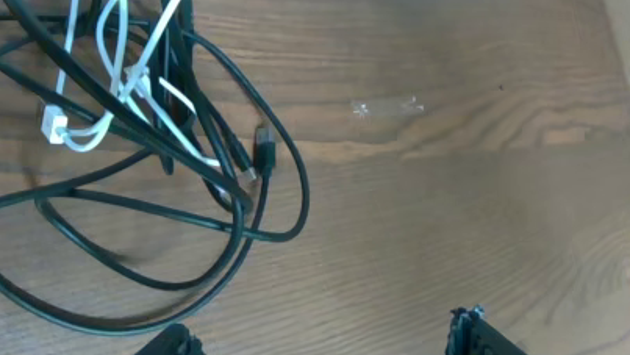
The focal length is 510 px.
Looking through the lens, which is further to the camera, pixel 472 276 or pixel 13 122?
pixel 472 276

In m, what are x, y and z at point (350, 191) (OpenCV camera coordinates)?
(0.028, 0.011, 0.388)

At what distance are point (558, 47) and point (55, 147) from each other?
0.595 meters

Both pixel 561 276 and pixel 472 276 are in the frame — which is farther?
pixel 561 276

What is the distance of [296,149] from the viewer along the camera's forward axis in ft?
1.186

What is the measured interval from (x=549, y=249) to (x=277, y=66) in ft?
1.152

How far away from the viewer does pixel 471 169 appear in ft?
1.574

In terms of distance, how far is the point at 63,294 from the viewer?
0.264 meters

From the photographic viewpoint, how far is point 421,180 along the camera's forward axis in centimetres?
43.6

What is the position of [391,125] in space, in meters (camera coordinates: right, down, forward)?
(0.065, -0.044, 0.429)

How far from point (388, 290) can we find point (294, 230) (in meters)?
0.095

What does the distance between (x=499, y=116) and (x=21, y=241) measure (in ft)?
1.454

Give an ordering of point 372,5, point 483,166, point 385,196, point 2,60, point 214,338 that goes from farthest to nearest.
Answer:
point 483,166 → point 372,5 → point 385,196 → point 214,338 → point 2,60

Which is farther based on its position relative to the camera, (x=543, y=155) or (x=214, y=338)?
(x=543, y=155)

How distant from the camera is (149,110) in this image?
308 millimetres

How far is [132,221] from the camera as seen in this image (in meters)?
0.291

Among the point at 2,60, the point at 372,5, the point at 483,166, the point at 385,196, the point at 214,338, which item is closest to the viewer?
the point at 2,60

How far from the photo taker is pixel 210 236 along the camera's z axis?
317 mm

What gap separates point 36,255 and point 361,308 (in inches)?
8.49

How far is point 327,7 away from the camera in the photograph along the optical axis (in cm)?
41.4

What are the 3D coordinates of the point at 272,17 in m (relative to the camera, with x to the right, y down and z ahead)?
(-0.031, -0.119, 0.379)

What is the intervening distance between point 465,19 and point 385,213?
24.9 centimetres

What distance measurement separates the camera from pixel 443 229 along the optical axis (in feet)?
1.442
